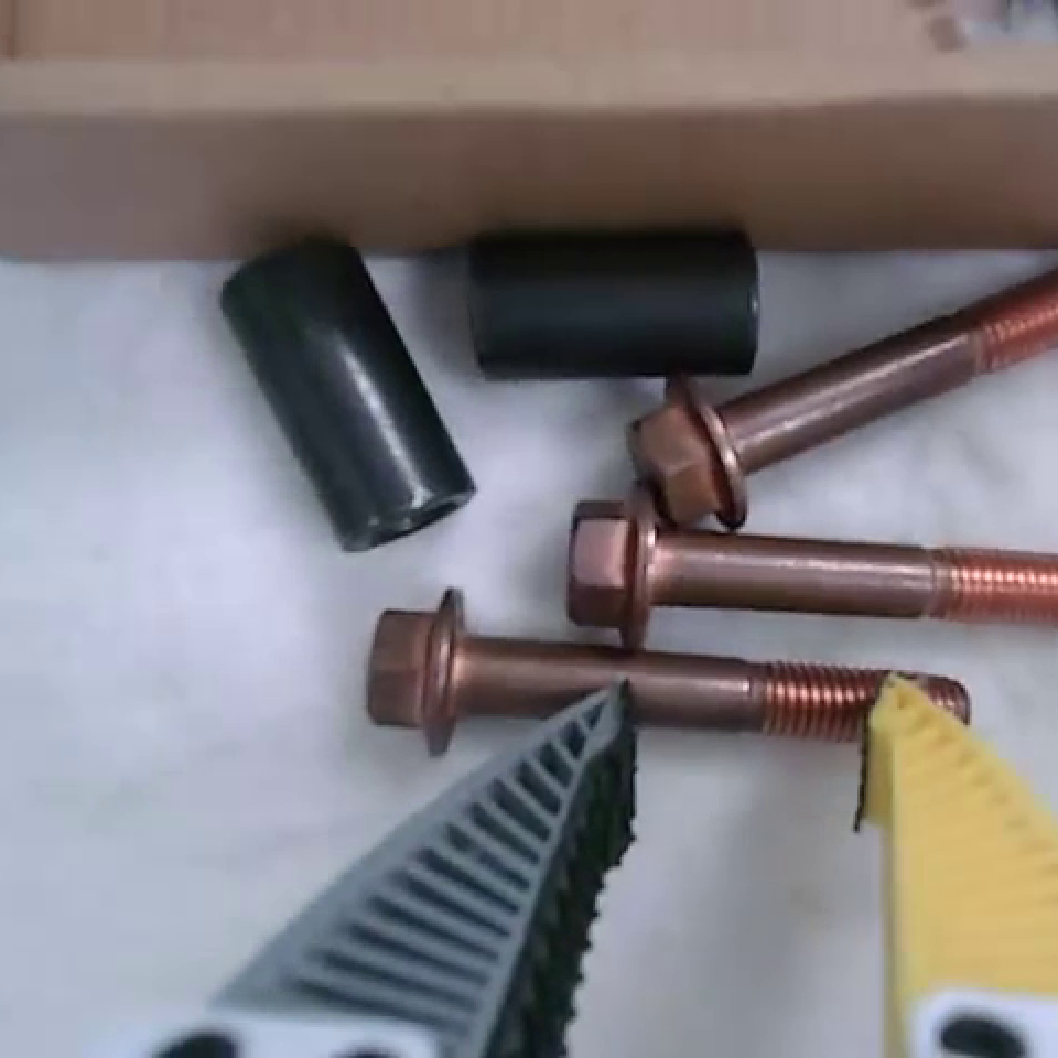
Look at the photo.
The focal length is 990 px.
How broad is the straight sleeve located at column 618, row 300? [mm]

Approx. 23 mm.

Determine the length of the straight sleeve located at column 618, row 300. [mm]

Approx. 47 mm.

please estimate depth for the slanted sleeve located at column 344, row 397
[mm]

Approx. 157 mm.

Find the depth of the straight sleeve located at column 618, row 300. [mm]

Approx. 160 mm.

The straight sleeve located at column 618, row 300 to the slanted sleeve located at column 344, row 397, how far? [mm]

Approx. 46 mm.

